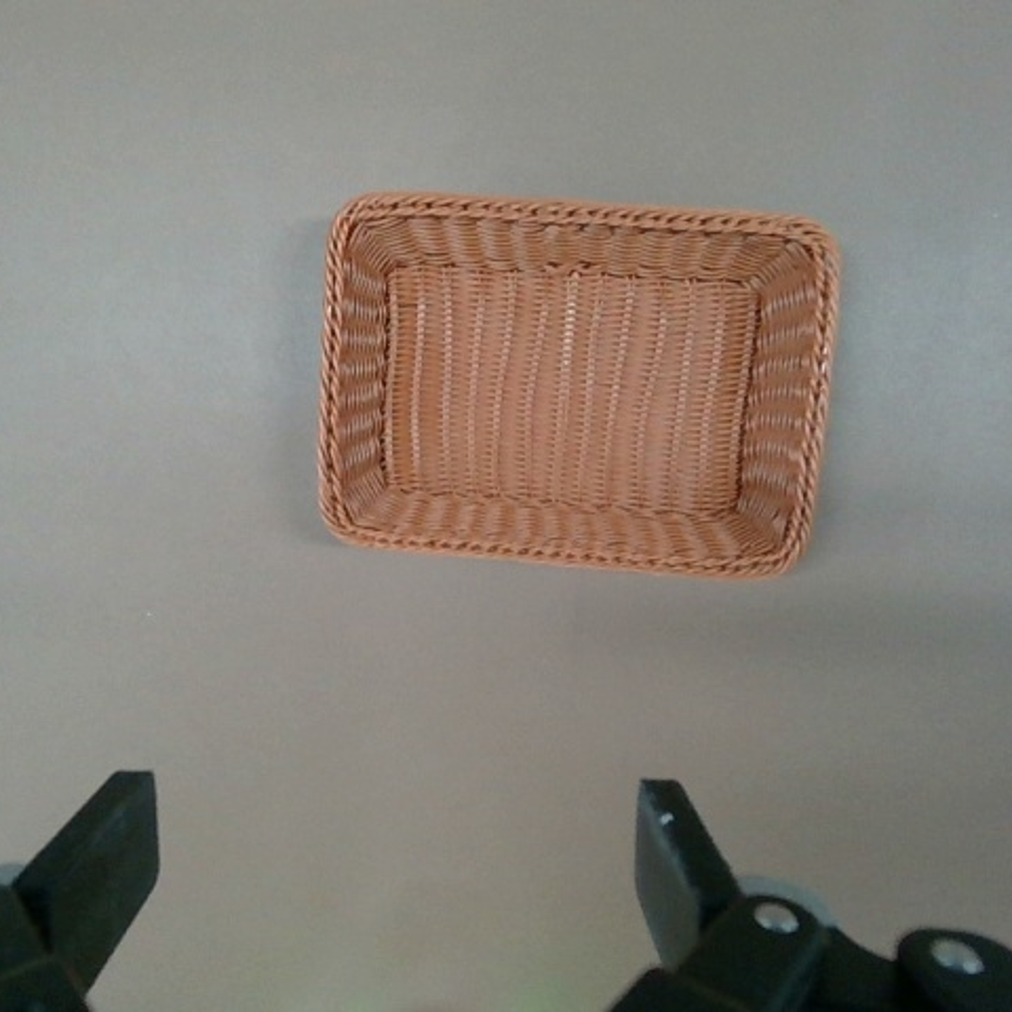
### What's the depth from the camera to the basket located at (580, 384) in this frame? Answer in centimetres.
About 61.8 centimetres.

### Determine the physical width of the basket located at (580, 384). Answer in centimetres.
About 24.5 centimetres across.

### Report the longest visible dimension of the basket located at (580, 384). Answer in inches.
13.5 inches.

